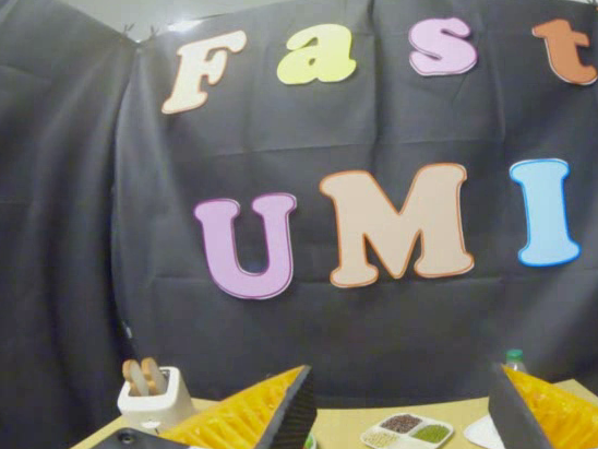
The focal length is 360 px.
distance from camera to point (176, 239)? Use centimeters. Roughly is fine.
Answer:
Approx. 95 centimeters
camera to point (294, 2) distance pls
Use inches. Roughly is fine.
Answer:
Approx. 36 inches
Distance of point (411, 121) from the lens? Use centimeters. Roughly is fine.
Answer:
Approx. 79 centimeters
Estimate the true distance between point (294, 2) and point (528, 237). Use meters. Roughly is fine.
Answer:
Approx. 1.02 meters
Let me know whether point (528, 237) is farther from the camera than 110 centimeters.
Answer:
No
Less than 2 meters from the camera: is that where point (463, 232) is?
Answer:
Yes
